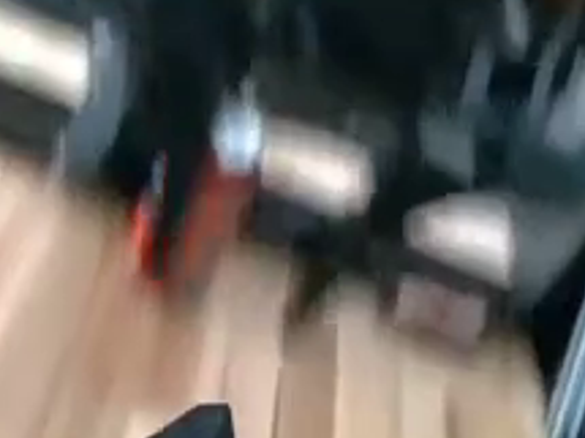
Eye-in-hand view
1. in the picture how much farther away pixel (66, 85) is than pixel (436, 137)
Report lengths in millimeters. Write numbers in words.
four hundred sixty-eight millimetres
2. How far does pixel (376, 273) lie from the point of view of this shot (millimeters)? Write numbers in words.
seven hundred twenty-three millimetres
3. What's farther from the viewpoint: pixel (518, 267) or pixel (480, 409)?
pixel (518, 267)
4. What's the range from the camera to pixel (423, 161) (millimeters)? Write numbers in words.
two hundred eighty-two millimetres
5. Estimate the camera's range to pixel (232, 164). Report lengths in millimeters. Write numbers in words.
five hundred sixty-one millimetres
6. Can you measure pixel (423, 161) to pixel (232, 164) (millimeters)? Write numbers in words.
two hundred ninety millimetres
